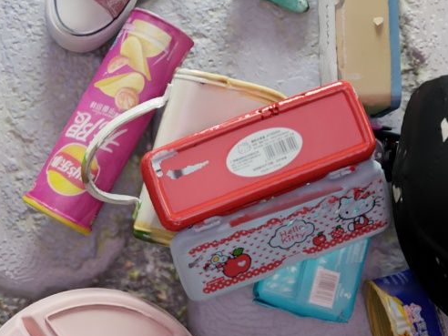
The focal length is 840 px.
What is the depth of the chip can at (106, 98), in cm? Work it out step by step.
Opposite edges: (163, 18), (54, 218)
Real size parallel to the image plane ~ 21.6 cm
Apparent size = sqrt((163 - 54)**2 + (218 - 18)**2) = 228 px
Distance = focal length * real size / apparent size = 840 * 21.6 / 228 = 79.6 cm
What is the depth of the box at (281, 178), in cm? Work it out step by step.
Opposite edges: (159, 221), (375, 137)
Real size parallel to the image plane ~ 20.2 cm
Apparent size = sqrt((375 - 159)**2 + (221 - 137)**2) = 232 px
Distance = focal length * real size / apparent size = 840 * 20.2 / 232 = 73.1 cm
